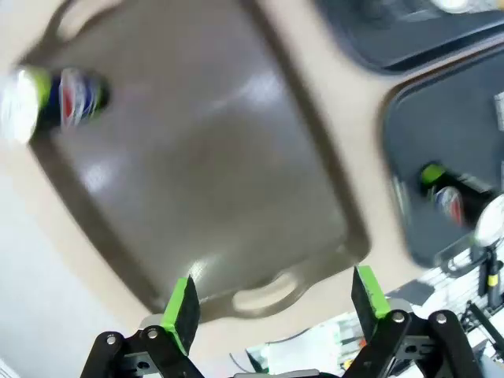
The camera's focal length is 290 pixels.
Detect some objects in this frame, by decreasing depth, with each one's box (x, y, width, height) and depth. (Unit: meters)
1. dark gray tray: [24, 0, 345, 321], 0.281 m
2. dark gray tray: [383, 48, 121, 219], 0.274 m
3. dark gray tray: [317, 0, 187, 74], 0.244 m
4. pepsi can: [420, 163, 84, 83], 0.216 m
5. pepsi can: [0, 67, 109, 76], 0.139 m

